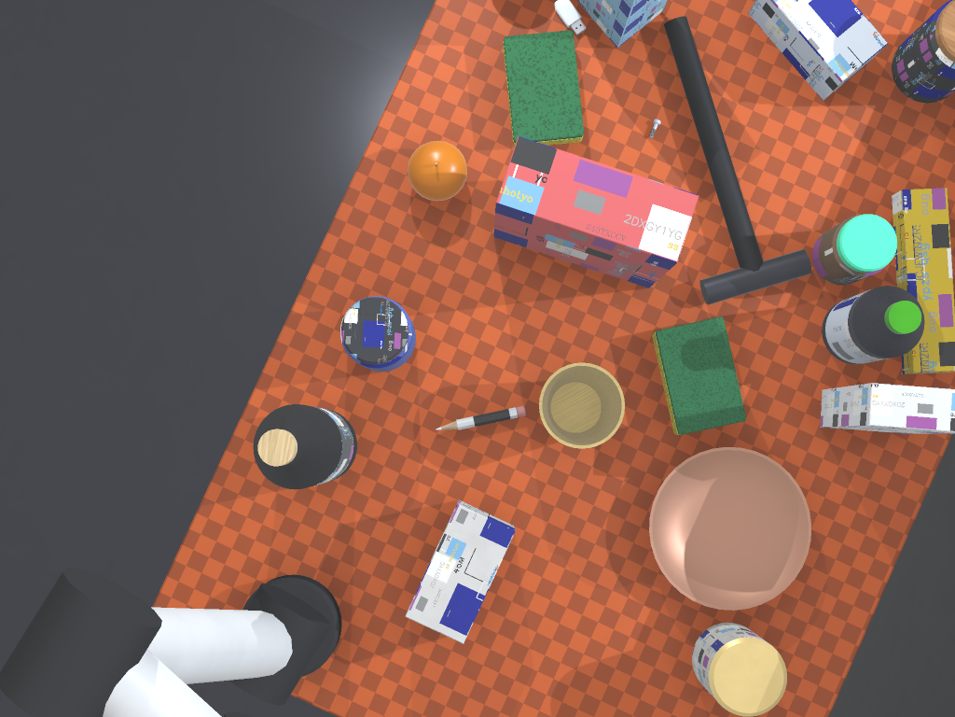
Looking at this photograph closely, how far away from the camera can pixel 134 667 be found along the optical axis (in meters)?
0.91

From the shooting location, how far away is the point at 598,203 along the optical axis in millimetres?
1204

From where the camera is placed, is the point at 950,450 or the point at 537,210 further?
the point at 950,450

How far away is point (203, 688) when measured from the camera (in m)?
2.27

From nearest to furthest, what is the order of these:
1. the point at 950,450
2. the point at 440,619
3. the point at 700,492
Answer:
the point at 440,619 < the point at 700,492 < the point at 950,450

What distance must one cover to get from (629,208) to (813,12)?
0.32m

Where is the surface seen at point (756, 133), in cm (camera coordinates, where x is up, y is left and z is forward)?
(23.4, -29.1, 141.4)

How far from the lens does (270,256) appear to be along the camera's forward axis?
2311 millimetres

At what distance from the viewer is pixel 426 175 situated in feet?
4.46

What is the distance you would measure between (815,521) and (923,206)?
337 mm

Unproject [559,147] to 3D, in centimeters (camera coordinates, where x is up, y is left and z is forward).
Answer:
(22.0, -8.5, 141.4)

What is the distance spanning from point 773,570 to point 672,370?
228 mm

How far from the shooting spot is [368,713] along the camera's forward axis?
1.38 m

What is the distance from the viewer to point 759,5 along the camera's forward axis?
1.38 m

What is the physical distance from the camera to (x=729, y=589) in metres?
1.37

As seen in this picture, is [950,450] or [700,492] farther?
[950,450]

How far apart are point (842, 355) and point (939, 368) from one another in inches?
3.82
